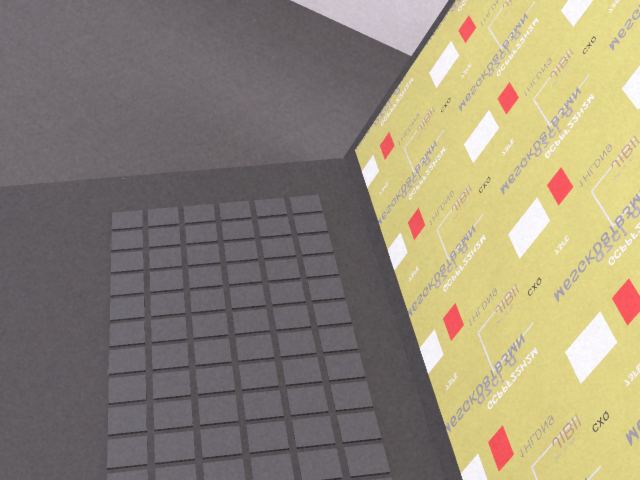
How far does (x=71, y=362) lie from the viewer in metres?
0.507

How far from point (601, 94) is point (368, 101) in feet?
0.970

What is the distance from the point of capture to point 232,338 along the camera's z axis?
0.519 metres

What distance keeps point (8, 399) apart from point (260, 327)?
0.380ft

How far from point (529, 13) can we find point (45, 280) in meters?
0.265

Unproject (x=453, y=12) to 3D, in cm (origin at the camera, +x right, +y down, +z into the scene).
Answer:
(7.0, -11.9, 59.4)

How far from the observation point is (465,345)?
18.41 inches

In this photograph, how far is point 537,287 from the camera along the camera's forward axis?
438mm

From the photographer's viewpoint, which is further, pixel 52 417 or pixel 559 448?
pixel 52 417

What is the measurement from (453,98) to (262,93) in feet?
0.699

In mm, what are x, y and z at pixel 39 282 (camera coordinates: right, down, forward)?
(-137, 21, 556)

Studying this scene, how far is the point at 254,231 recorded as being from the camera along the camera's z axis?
0.590 metres

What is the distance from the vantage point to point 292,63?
77.8 centimetres

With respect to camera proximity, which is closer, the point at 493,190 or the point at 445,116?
the point at 493,190

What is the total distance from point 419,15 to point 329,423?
37.5 cm

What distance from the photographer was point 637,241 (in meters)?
0.396

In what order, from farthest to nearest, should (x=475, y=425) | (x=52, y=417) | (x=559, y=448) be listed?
(x=52, y=417)
(x=475, y=425)
(x=559, y=448)

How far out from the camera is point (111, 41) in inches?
31.94

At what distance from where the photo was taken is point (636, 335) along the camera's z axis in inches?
14.92

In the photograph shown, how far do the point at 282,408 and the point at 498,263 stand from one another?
109mm

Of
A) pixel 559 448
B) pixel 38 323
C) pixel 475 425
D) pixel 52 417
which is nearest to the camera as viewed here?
pixel 559 448

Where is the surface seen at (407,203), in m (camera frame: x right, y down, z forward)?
(0.043, -0.018, 0.560)

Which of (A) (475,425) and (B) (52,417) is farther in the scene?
(B) (52,417)
